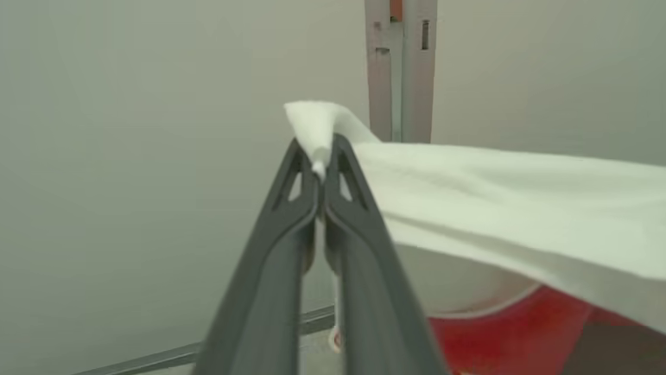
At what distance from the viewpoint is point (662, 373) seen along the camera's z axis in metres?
0.263

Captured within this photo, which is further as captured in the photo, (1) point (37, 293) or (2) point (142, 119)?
(1) point (37, 293)

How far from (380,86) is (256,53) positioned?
0.153 meters

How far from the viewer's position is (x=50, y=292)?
1.797 feet

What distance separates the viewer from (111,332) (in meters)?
0.604

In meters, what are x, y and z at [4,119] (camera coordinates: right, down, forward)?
(-0.351, -0.070, 0.420)

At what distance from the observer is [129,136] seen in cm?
46.3

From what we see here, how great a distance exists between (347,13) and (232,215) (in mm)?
290

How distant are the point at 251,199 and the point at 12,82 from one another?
0.965 ft

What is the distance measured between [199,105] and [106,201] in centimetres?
16.7

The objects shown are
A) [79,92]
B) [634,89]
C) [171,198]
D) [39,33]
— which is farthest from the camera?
[634,89]

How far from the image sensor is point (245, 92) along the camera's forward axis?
0.468 m

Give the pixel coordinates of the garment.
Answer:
(557,226)

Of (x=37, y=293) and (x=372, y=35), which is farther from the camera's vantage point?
(x=37, y=293)

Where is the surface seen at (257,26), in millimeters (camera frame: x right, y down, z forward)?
(-80, -173, 431)

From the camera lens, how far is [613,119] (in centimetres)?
59.4

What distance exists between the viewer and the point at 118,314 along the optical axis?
0.591m

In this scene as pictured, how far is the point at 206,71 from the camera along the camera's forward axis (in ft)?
1.457
